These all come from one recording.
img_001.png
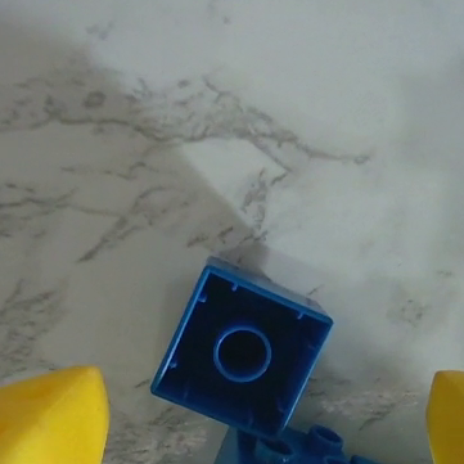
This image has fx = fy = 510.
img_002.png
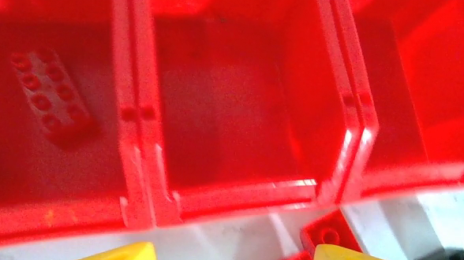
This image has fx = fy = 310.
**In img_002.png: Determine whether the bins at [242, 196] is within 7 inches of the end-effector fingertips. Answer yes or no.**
Yes

